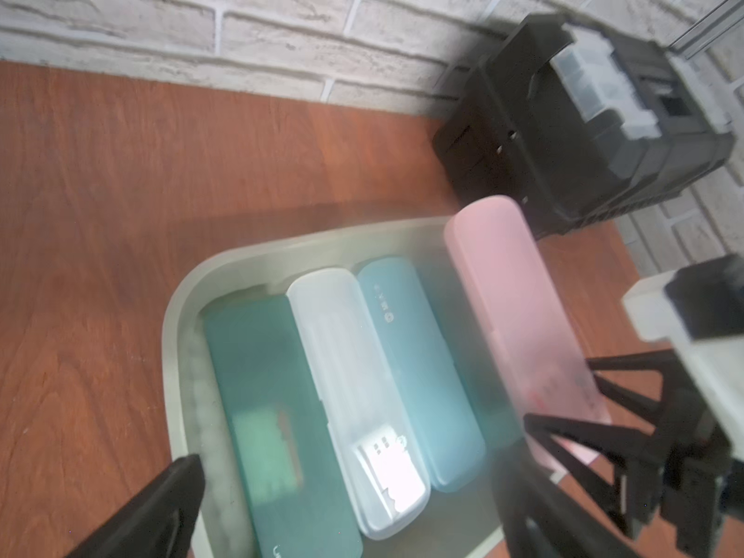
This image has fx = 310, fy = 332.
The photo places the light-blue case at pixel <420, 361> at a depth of 31.5 cm.
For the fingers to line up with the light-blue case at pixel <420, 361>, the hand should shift 6.9 cm to the right.
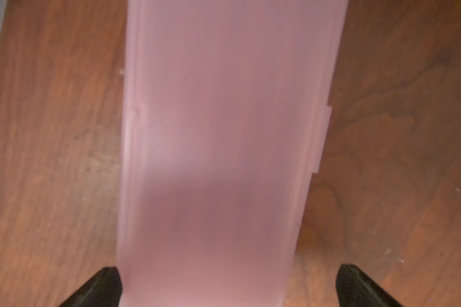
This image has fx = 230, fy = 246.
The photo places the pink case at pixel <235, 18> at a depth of 9.3 cm.
